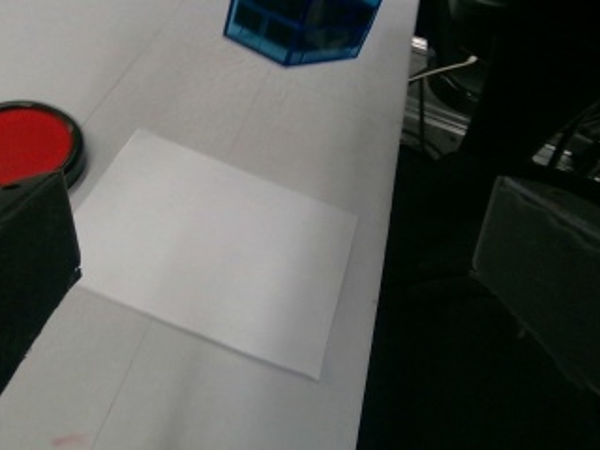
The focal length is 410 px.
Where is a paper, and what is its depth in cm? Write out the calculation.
Location: (214, 250)
Endpoints: (87, 199), (336, 299)
Span in the image = sqrt((336 - 87)^2 + (299 - 199)^2) = 268 px
Physical span: about 14.7 cm
Distance = focal length * physical span / span in the image = 410 * 14.7 / 268 = 22.5 cm
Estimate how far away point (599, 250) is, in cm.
6.1
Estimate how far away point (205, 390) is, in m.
0.18
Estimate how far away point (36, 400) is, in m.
0.17
